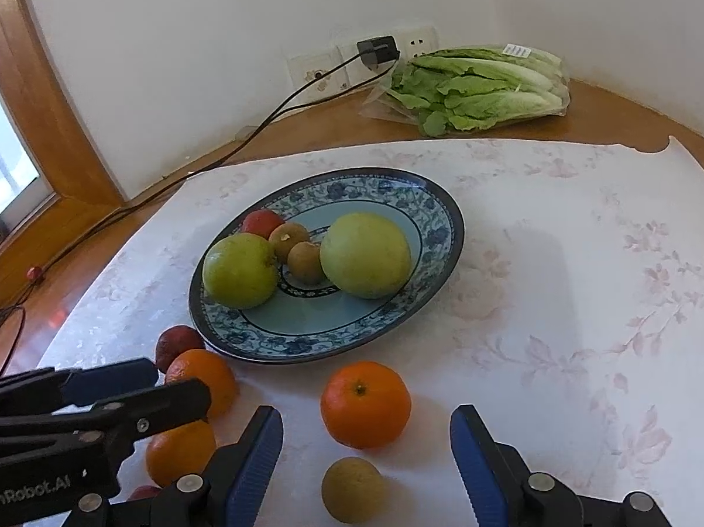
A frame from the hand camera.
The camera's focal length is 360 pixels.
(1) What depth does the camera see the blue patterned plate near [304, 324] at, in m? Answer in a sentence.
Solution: In camera coordinates, the blue patterned plate near [304, 324] has a depth of 0.192 m.
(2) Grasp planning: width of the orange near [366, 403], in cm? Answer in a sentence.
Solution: Width-wise, the orange near [366, 403] comes in at 3.4 cm.
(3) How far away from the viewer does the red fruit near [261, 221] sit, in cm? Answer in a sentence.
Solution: The red fruit near [261, 221] sits 22.4 cm from the camera.
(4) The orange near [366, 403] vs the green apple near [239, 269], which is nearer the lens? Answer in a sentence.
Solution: Of the orange near [366, 403] and the green apple near [239, 269], nearest the camera position is the orange.
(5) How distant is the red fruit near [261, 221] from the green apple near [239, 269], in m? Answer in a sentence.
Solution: The distance from the green apple near [239, 269] to the red fruit near [261, 221] is 0.056 m.
